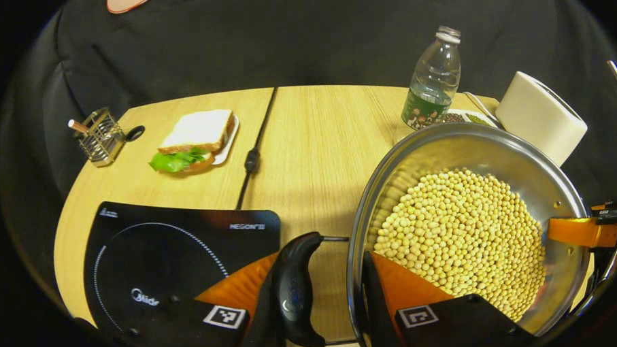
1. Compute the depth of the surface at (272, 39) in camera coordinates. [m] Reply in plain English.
The camera sees the surface at (272, 39) at a depth of 0.351 m.
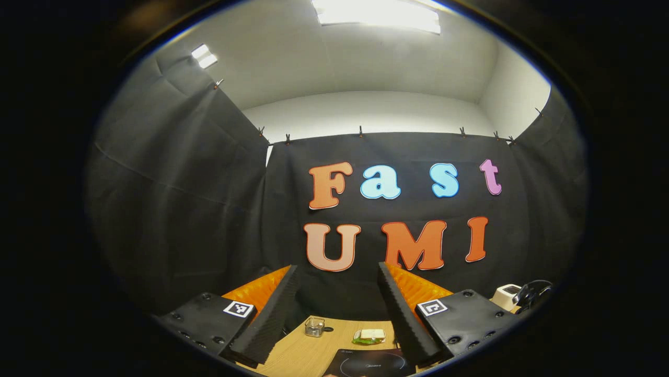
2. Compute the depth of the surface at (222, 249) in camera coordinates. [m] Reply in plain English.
The camera sees the surface at (222, 249) at a depth of 0.609 m.
